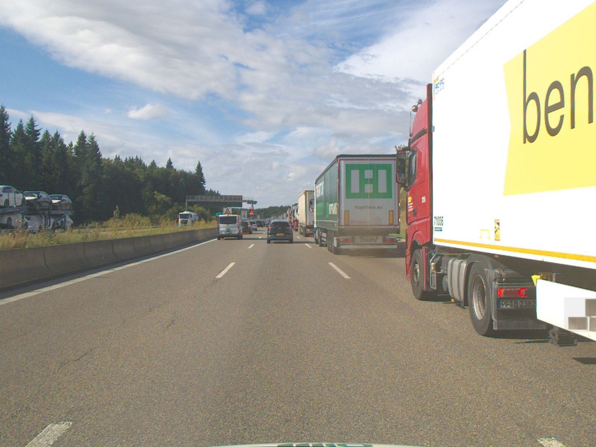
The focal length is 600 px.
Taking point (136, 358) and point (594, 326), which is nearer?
point (594, 326)

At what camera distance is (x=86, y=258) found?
20423mm

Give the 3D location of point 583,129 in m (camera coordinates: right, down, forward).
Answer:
(2.57, -0.81, 5.44)

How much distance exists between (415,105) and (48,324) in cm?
804

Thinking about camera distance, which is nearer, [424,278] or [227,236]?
[424,278]

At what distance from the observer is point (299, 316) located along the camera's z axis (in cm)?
968

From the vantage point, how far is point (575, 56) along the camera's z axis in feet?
18.2

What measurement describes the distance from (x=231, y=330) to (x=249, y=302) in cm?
292

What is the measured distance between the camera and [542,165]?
20.7 ft

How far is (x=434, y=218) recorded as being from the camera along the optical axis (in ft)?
35.4

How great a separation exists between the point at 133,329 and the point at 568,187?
19.4ft

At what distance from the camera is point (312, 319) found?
9380 millimetres

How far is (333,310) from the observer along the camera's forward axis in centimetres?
1041

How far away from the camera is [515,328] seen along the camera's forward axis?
7.46 metres

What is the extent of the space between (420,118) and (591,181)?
7.05 m

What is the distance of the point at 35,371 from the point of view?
6.07 meters

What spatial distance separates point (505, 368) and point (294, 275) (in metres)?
11.0

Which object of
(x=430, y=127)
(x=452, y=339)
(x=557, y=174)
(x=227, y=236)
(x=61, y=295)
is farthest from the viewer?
(x=227, y=236)

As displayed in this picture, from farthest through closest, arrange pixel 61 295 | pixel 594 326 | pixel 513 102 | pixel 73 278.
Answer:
1. pixel 73 278
2. pixel 61 295
3. pixel 513 102
4. pixel 594 326

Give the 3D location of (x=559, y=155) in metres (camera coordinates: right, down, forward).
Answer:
(2.55, -0.63, 5.87)

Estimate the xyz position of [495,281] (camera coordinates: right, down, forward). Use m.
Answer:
(2.51, 0.70, 7.68)

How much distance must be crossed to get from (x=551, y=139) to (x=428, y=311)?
4763mm
